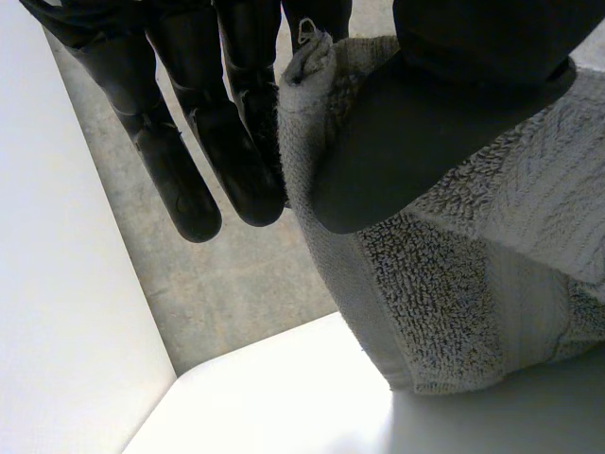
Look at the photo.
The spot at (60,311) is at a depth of 40.3 centimeters.
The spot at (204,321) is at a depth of 61.3 centimeters.
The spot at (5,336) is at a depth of 32.6 centimeters.
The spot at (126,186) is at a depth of 60.7 centimeters.
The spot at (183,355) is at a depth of 61.1 centimeters.
